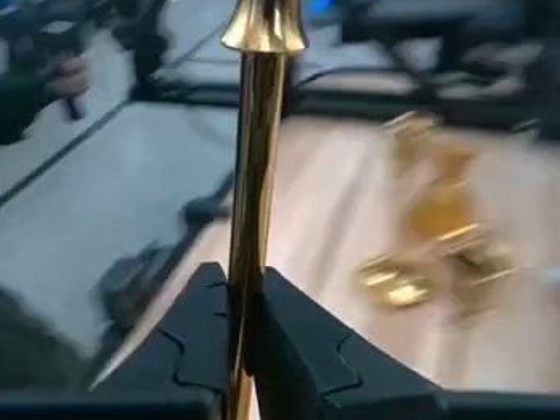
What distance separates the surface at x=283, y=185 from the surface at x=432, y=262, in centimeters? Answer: 19.8 centimeters.
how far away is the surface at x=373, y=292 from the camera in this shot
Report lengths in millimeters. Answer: 493 millimeters.
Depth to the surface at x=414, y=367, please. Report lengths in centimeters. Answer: 42.7 centimeters.
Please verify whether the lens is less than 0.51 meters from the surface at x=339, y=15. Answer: No.
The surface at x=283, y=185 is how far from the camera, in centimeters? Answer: 64.1 centimeters.
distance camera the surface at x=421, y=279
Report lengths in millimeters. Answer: 503 millimeters.
